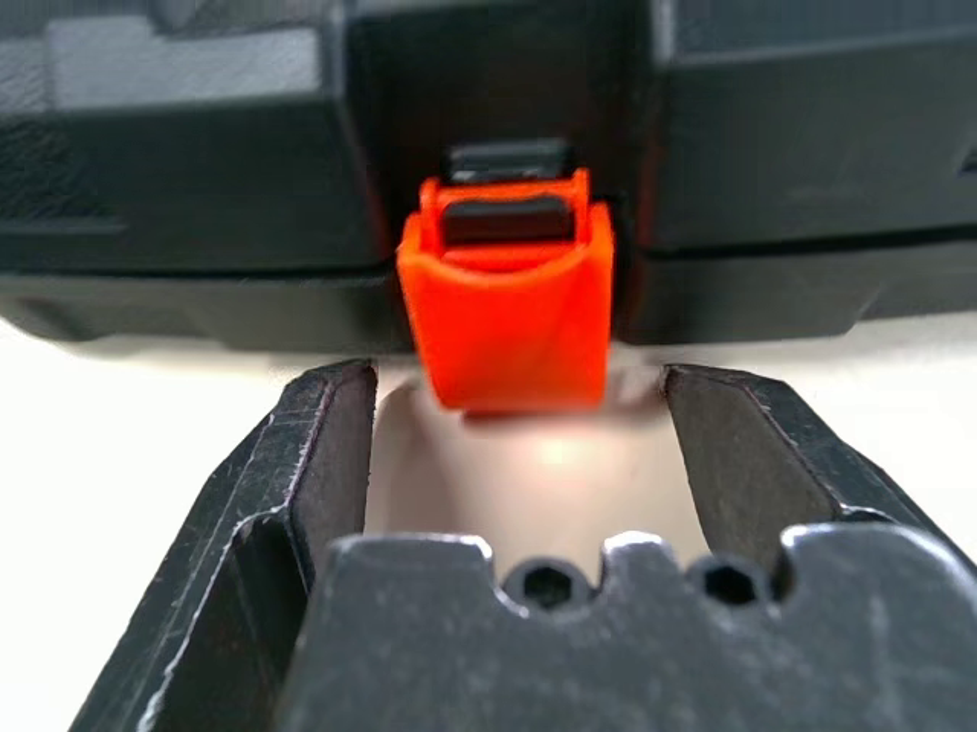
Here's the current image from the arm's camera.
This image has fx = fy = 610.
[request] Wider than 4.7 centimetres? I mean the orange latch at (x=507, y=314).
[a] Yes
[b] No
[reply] [b]
